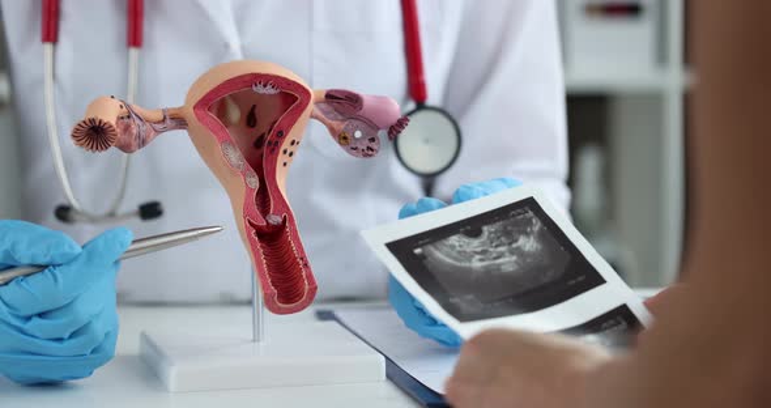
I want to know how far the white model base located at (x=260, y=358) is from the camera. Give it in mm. Seen from the camera, the white model base located at (x=260, y=358) lies at a depth of 816 millimeters.
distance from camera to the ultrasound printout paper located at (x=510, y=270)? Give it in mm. The range from the camera to the ultrasound printout paper located at (x=510, y=270) is 812 millimeters.
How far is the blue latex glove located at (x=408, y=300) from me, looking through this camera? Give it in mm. Looking through the camera, the blue latex glove located at (x=408, y=300) is about 903 millimeters away.
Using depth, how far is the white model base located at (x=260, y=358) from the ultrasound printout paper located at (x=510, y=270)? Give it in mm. The white model base located at (x=260, y=358) and the ultrasound printout paper located at (x=510, y=270) are 147 millimeters apart.
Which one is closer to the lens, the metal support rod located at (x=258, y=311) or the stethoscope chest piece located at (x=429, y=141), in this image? Of the metal support rod located at (x=258, y=311) and the stethoscope chest piece located at (x=429, y=141), the lower depth value goes to the metal support rod.
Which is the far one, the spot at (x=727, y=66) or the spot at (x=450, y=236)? Of the spot at (x=727, y=66) and the spot at (x=450, y=236), the one sitting further away is the spot at (x=450, y=236).
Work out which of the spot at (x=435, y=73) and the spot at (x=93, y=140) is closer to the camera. In this photo, of the spot at (x=435, y=73) and the spot at (x=93, y=140), the one closer to the camera is the spot at (x=93, y=140).
